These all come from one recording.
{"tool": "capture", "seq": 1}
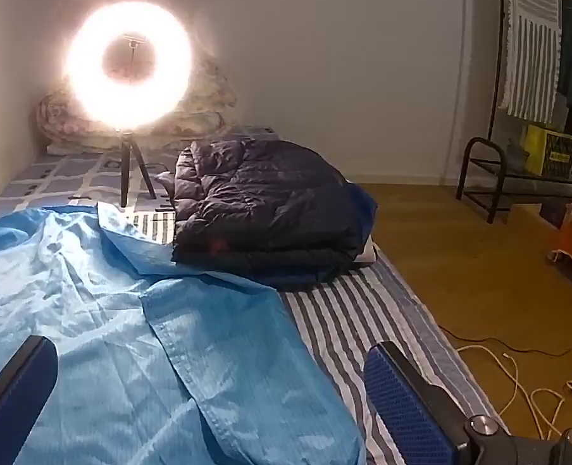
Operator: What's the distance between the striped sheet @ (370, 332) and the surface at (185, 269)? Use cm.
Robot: 28.4 centimetres.
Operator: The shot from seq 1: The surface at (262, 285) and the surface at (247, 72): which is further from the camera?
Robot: The surface at (247, 72).
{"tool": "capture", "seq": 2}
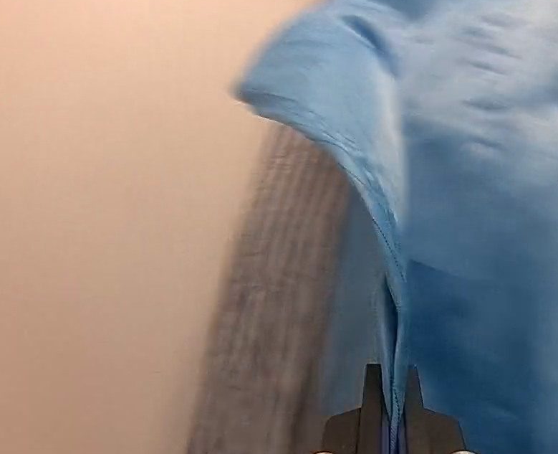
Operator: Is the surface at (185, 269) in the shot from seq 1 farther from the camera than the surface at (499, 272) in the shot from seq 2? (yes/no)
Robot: Yes.
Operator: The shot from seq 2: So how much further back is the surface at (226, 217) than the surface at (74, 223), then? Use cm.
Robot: 6.9 centimetres.
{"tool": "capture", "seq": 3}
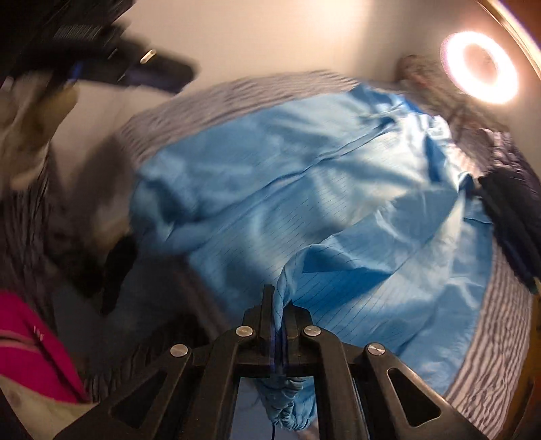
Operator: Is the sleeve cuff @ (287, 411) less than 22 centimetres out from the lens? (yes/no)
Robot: Yes.
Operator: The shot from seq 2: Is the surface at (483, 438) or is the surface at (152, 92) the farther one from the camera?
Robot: The surface at (152, 92).
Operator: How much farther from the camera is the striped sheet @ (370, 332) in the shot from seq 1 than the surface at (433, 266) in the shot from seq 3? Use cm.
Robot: 34.0 centimetres.
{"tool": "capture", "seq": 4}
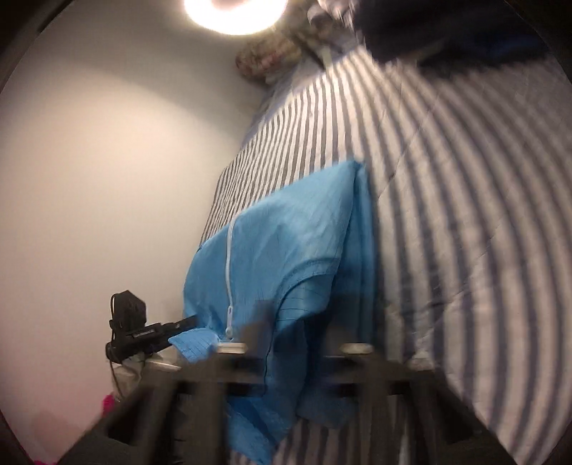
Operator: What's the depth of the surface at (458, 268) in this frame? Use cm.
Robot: 9.0 centimetres.
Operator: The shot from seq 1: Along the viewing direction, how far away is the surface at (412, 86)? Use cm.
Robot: 202.2 centimetres.
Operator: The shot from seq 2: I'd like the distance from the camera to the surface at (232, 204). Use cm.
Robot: 44.7 centimetres.
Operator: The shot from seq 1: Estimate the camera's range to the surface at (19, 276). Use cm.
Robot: 54.5 centimetres.
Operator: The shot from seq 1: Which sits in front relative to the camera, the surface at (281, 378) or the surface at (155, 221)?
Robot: The surface at (281, 378).
